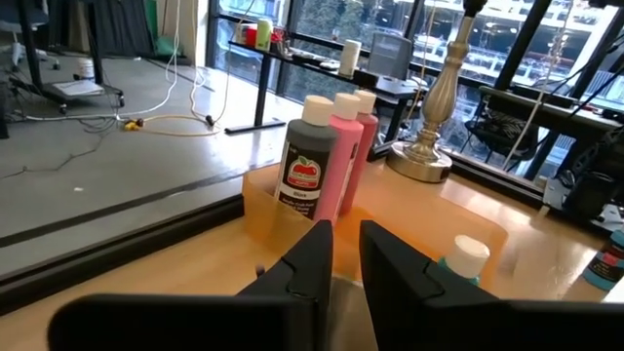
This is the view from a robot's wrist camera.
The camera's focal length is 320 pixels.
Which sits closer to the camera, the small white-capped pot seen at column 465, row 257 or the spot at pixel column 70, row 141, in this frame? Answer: The small white-capped pot seen at column 465, row 257
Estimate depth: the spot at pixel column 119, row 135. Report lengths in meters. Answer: 2.33 m
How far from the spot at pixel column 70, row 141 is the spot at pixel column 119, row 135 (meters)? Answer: 0.31 m
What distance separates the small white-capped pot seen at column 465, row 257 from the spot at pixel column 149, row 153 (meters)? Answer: 2.33 m
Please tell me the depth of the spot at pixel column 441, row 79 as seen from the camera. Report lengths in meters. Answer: 0.57 m
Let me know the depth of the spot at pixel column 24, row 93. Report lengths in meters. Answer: 2.59 m
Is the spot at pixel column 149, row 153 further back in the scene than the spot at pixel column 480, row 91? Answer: Yes
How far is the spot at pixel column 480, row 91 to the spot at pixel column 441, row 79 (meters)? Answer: 0.71 m
